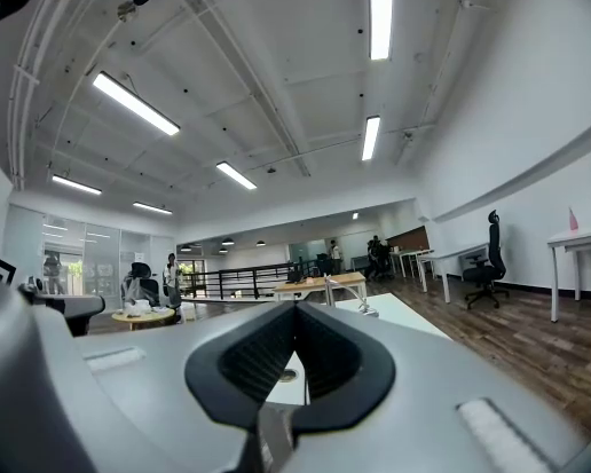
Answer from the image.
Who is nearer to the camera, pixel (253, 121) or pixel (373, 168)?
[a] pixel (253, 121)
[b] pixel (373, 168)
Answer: a
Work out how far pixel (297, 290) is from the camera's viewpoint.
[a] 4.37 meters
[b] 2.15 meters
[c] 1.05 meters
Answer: b
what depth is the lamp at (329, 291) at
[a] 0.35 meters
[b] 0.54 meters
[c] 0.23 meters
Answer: b
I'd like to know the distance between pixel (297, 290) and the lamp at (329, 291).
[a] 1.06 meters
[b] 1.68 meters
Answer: b
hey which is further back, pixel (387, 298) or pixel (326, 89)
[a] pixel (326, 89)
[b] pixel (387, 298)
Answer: a
